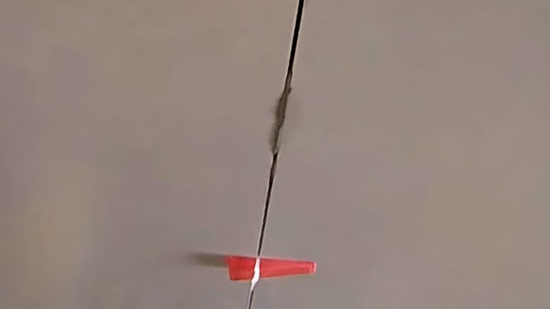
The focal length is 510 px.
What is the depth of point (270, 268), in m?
0.418
